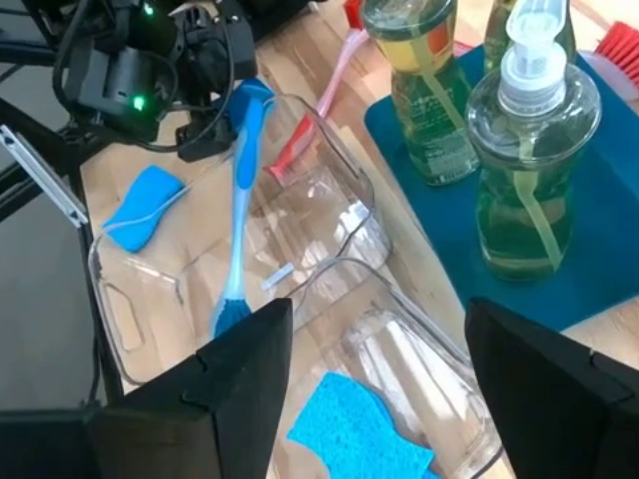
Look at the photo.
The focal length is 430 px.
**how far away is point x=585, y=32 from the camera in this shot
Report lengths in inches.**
16.6

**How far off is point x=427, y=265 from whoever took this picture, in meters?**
0.399

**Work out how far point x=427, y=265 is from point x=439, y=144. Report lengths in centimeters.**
11.2

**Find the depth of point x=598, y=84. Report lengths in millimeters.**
335

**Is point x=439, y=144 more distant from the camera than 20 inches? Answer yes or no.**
no

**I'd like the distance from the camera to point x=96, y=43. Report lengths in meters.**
0.349

